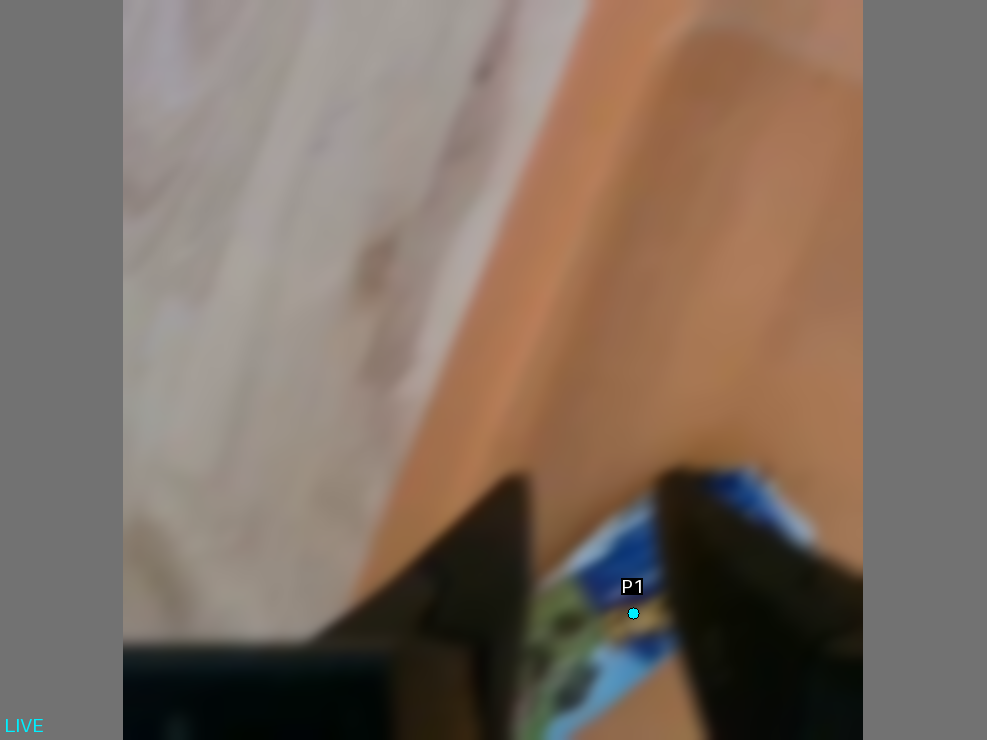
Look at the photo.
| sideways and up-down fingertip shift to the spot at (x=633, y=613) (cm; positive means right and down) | (+1.5, +5.0) |
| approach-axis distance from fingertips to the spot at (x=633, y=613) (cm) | 3.1 |
